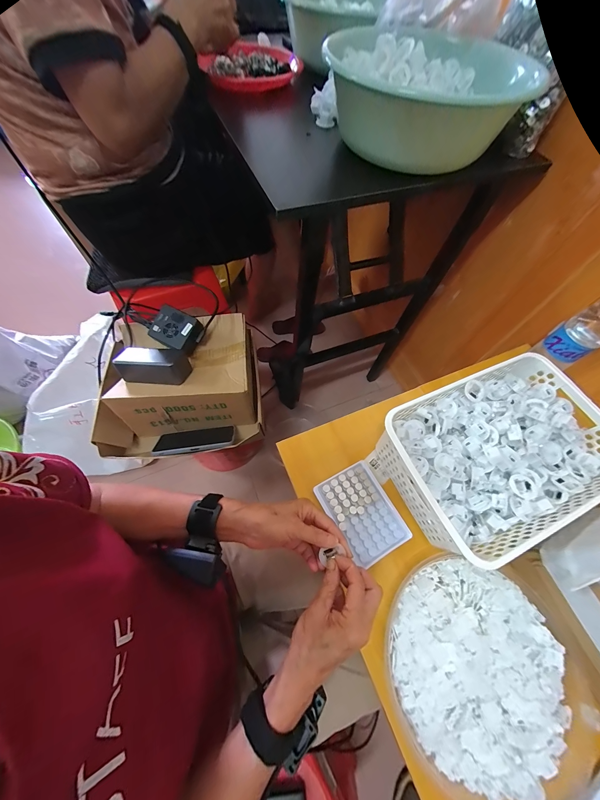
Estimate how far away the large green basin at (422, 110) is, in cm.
44.6
